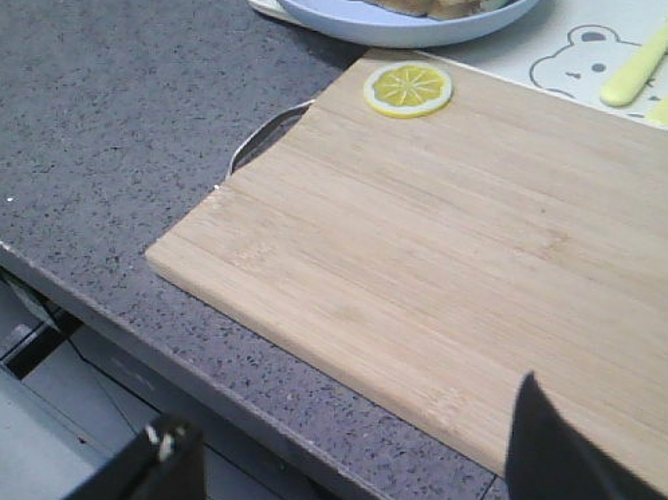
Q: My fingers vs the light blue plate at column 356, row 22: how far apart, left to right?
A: right by 0.6 cm
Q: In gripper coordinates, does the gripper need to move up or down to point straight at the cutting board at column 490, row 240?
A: down
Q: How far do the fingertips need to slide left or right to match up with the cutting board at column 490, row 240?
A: right by 7.6 cm
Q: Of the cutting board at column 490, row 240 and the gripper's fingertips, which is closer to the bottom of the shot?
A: the gripper's fingertips
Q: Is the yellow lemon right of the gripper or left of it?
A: right
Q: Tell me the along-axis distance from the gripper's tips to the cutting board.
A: 23.9 cm
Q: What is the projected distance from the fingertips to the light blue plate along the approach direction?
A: 38.4 cm
